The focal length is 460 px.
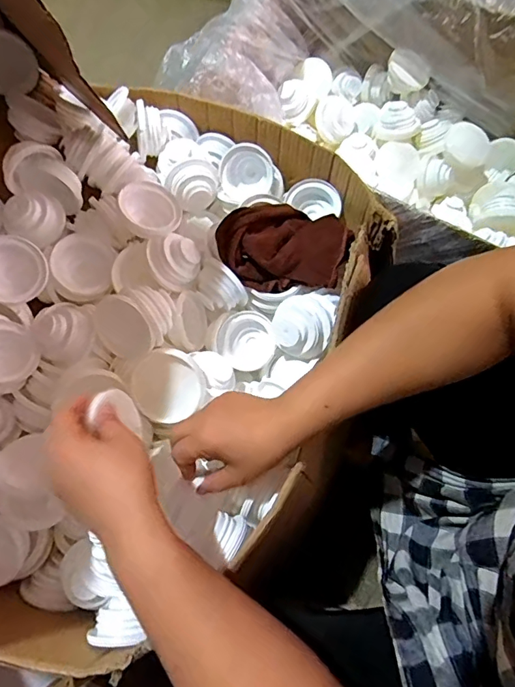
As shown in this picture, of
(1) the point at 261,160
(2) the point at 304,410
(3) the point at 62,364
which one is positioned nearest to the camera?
(2) the point at 304,410

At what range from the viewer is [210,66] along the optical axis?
0.651 m

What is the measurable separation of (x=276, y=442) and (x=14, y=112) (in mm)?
490

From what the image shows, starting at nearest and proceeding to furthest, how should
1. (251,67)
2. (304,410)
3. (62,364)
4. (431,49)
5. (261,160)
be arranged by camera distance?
(304,410) < (62,364) < (261,160) < (251,67) < (431,49)

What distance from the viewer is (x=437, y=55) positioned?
77.9cm

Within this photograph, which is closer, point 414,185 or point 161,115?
point 161,115

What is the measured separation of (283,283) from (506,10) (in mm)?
580

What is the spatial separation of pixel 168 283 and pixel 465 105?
0.682 m

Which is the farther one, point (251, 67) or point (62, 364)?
point (251, 67)

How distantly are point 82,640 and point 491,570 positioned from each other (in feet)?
1.246

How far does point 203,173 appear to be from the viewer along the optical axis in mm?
599

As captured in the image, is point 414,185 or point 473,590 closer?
point 473,590

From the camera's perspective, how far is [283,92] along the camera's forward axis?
80.9 cm

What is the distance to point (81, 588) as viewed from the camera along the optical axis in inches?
18.04

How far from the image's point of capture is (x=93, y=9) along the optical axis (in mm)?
1479

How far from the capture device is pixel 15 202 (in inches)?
21.03

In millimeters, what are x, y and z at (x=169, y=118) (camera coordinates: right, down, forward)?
(-117, -301, 611)

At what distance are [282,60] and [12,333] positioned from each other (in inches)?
25.70

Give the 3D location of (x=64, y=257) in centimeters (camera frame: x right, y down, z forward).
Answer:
(-23.1, -10.3, 54.5)

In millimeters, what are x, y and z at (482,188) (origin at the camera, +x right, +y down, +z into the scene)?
(383, -263, 775)

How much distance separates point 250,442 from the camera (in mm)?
392

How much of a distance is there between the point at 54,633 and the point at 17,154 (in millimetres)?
520

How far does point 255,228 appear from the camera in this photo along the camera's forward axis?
0.536 meters
